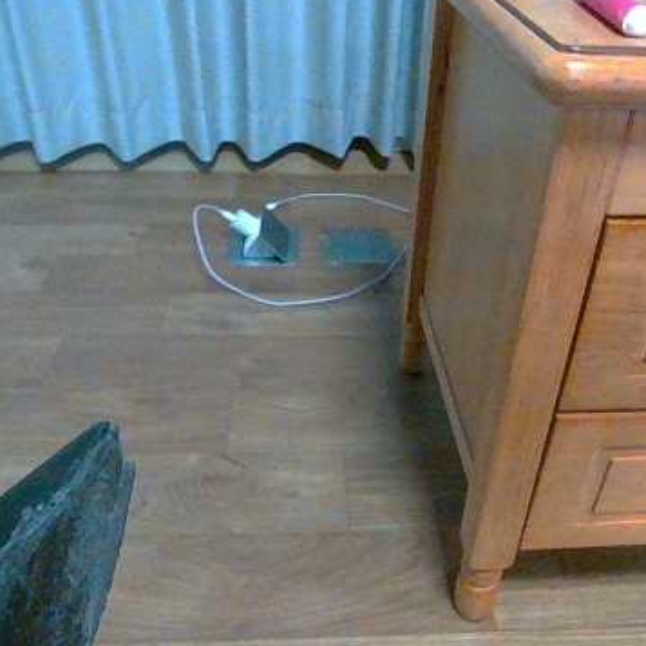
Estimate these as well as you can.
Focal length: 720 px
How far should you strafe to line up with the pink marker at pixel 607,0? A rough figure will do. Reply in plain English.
The arm's lateral step to align the jaws with the pink marker at pixel 607,0 is 138 mm to the right.
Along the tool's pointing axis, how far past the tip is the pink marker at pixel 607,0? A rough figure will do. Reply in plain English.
The forward offset of the pink marker at pixel 607,0 from the gripper's fingertips along the gripper's pointing direction is 359 mm.
